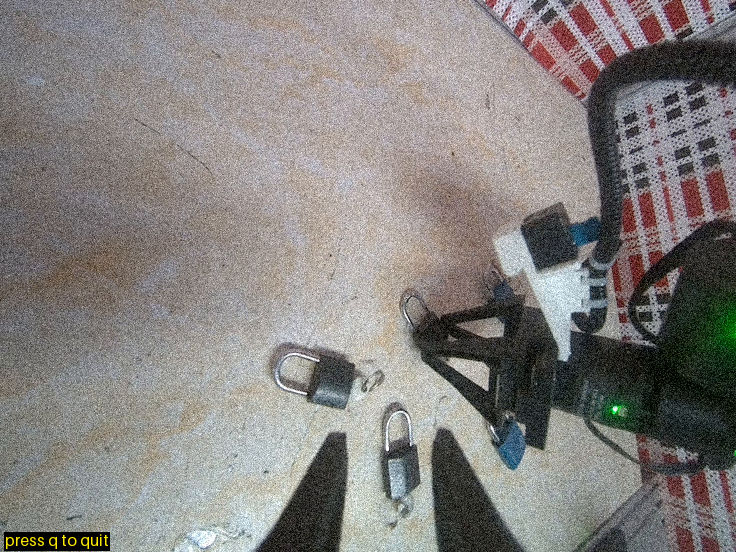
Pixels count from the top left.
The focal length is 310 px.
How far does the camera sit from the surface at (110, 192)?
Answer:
0.186 m
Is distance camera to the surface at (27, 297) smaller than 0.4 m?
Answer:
yes
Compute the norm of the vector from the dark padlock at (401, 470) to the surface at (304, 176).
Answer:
0.233 m
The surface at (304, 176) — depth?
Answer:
0.253 m
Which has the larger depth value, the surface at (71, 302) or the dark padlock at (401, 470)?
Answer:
the dark padlock at (401, 470)
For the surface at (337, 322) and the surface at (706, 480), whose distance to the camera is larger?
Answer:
the surface at (706, 480)
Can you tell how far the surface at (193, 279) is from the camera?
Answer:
0.201 m
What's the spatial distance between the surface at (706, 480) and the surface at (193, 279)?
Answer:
0.838 m
